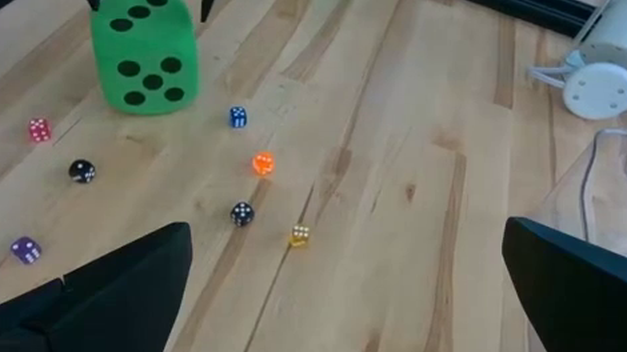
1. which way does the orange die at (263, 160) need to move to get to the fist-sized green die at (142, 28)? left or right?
left
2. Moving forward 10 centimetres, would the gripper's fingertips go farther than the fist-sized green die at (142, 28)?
no
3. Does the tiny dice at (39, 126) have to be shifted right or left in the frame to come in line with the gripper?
right
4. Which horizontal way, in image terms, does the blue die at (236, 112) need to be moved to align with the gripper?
right
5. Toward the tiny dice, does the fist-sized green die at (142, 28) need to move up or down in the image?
down
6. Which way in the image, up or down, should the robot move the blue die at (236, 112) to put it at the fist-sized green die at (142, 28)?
up
